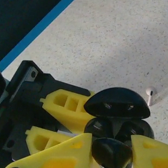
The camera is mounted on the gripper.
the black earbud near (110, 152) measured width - 17 millimetres
